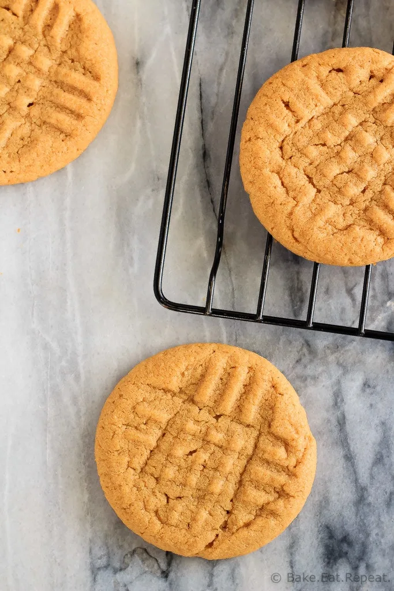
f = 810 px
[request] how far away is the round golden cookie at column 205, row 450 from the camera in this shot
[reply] Approximately 11 inches.
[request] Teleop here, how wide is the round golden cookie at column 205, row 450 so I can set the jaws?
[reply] Maybe 3 inches.
